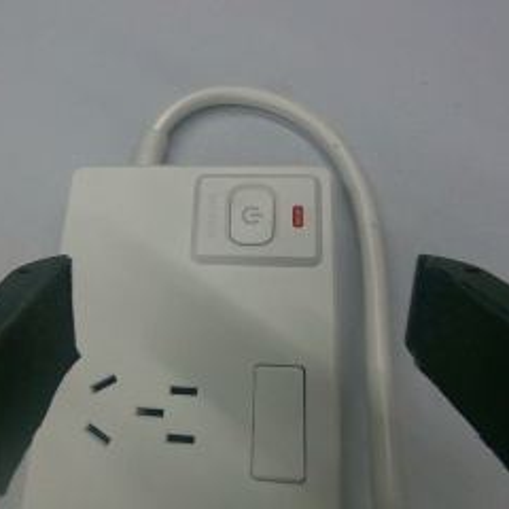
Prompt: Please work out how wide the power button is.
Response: Best guess: 1.3 centimeters.

